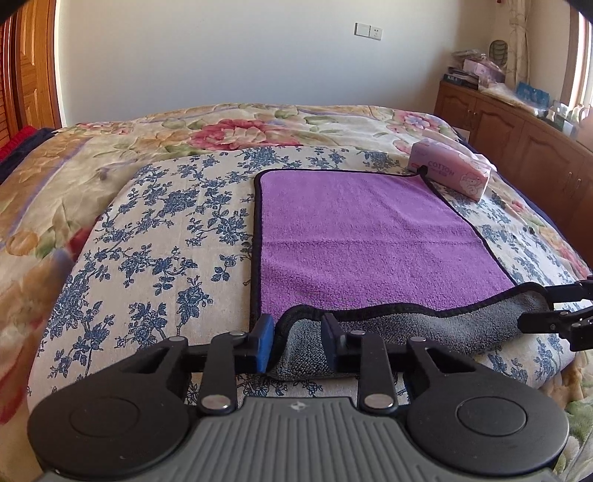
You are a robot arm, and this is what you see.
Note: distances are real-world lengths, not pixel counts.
The spot at pixel (x=352, y=51) and the spot at pixel (x=426, y=188) are 1422 mm apart.
The range from the camera to the spot at pixel (x=426, y=188) is 415 mm.
In this photo, of the spot at pixel (x=297, y=332) and the spot at pixel (x=223, y=126), the one closer to the camera is the spot at pixel (x=297, y=332).
The depth of the spot at pixel (x=223, y=365) is 76 mm.
The nearer to the camera, of the spot at pixel (x=316, y=29) and the spot at pixel (x=447, y=327), is the spot at pixel (x=447, y=327).
The spot at pixel (x=297, y=332) and the spot at pixel (x=316, y=29) sit about 1684 mm from each other.
